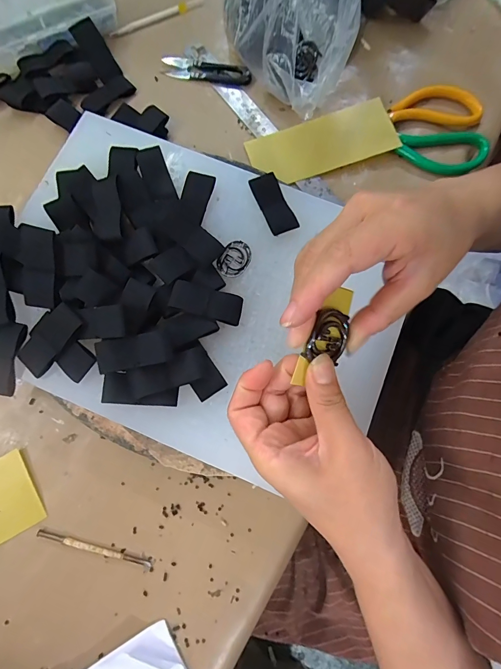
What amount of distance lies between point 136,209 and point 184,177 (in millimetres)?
63

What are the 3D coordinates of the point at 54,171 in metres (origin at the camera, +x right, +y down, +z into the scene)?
(-0.186, -0.154, 0.331)

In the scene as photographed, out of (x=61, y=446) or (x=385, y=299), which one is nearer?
(x=385, y=299)

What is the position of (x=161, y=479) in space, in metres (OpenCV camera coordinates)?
(-0.078, 0.126, 0.304)

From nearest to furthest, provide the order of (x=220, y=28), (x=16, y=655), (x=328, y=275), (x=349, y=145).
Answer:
(x=328, y=275) → (x=16, y=655) → (x=349, y=145) → (x=220, y=28)

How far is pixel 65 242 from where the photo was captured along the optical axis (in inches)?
10.98

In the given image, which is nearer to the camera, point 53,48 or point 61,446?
point 61,446

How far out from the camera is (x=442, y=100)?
39.6cm

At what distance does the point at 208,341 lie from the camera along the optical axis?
29.3 centimetres

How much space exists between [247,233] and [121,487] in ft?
0.82

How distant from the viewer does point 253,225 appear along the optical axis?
320 millimetres

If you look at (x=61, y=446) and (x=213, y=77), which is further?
(x=213, y=77)

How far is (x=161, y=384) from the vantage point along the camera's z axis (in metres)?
0.27

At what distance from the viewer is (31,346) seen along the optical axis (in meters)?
0.29

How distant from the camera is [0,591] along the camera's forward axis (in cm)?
28.4

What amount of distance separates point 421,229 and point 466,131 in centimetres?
31.1

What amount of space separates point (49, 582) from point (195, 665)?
0.441 feet

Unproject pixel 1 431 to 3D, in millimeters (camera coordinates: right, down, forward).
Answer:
(-223, 87, 312)

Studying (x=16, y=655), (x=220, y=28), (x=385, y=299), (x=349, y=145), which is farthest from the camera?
(x=220, y=28)

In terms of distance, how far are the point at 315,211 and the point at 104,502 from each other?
31.8 centimetres

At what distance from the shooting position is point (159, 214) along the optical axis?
0.989 ft

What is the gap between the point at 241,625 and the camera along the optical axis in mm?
276

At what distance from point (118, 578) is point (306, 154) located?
1.459ft
